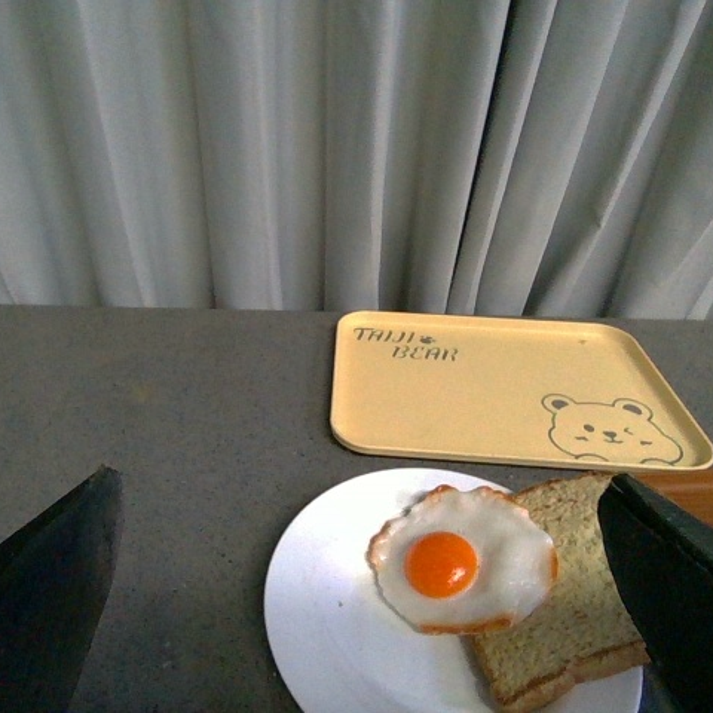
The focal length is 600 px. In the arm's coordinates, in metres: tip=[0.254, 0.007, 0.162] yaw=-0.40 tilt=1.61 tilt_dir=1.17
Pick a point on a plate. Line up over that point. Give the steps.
Plate: pixel (334, 609)
Going straight down, the gripper lands: below the image
Error right in the image: about 0.018 m
Error up in the image: about 0.164 m
Image right, in the arm's axes = (cos(yaw), sin(yaw)) = (cos(-0.40), sin(-0.40)) = (0.921, -0.389)
Image up, in the arm's axes = (-sin(yaw), cos(yaw)) = (0.389, 0.921)
Move = error right * image right + error up * image up = 0.018 * (0.921, -0.389) + 0.164 * (0.389, 0.921) = (0.080, 0.144) m
Goal = tip + move = (0.254, 0.007) + (0.080, 0.144) = (0.334, 0.151) m
Length of the move = sqrt(0.080^2 + 0.144^2) = 0.165 m
Already lined up (within 0.02 m)? 0.165 >= 0.02, so no
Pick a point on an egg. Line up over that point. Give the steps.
Egg: pixel (461, 562)
Going straight down, the gripper lands: below the image
Error right in the image: about 0.085 m
Error up in the image: about 0.161 m
Image right, in the arm's axes = (cos(yaw), sin(yaw)) = (cos(-0.40), sin(-0.40)) = (0.921, -0.389)
Image up, in the arm's axes = (-sin(yaw), cos(yaw)) = (0.389, 0.921)
Move = error right * image right + error up * image up = 0.085 * (0.921, -0.389) + 0.161 * (0.389, 0.921) = (0.141, 0.115) m
Goal = tip + move = (0.254, 0.007) + (0.141, 0.115) = (0.395, 0.122) m
Length of the move = sqrt(0.141^2 + 0.115^2) = 0.182 m
Already lined up (within 0.02 m)? 0.182 >= 0.02, so no
